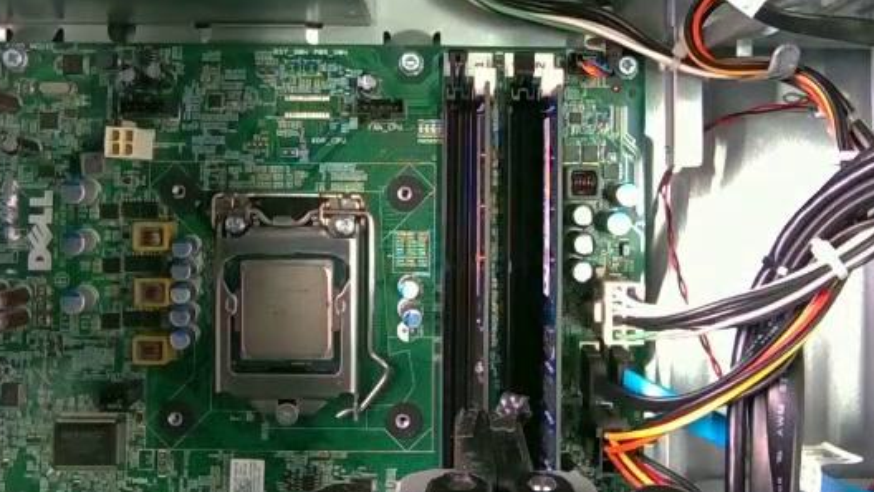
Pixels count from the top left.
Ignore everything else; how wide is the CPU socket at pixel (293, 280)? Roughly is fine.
Maybe 5 cm.

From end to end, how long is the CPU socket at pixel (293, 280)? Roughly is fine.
Roughly 7 cm.

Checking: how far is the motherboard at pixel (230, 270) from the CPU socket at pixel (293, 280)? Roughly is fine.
Close to 2 cm.

